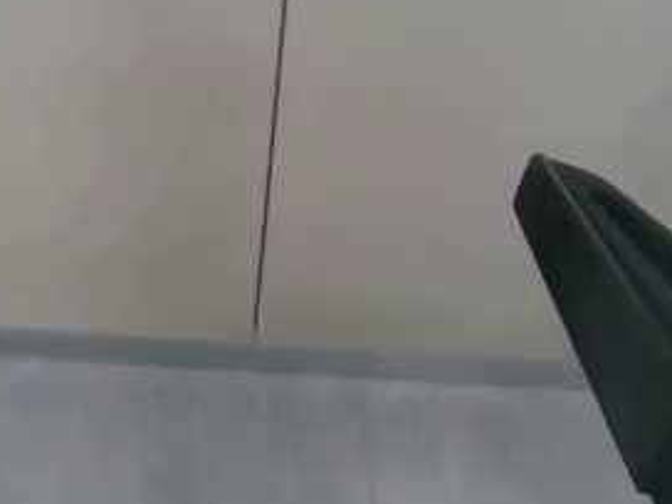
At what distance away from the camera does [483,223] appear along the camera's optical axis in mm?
724

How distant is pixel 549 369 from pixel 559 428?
0.211 ft

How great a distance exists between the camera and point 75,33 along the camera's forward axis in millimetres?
547

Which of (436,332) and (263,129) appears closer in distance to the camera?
(263,129)

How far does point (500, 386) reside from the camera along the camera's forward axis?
3.210ft

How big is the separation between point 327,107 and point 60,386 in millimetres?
481

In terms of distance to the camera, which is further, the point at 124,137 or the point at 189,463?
the point at 189,463

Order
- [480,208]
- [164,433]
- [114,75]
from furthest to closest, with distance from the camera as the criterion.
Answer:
[164,433], [480,208], [114,75]

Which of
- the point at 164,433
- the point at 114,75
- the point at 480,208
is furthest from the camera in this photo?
the point at 164,433

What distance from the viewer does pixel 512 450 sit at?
36.37 inches

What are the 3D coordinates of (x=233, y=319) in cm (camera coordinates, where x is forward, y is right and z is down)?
(79.9, -10.3, 6.7)

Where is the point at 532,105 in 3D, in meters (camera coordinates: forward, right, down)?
(0.634, 0.141, -0.109)

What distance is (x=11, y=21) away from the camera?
534 mm

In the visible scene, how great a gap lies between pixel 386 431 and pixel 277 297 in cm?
22.9

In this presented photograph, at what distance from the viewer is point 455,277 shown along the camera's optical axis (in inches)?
30.49

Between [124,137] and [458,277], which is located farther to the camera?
[458,277]

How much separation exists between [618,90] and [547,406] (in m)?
0.446

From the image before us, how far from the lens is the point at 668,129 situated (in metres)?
0.665

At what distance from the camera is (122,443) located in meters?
0.850

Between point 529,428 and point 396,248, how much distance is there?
323 mm

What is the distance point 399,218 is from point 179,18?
0.264 m

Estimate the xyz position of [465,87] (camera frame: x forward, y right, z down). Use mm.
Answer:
(617, 91, -120)

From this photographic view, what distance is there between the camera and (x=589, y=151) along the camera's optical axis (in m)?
0.673
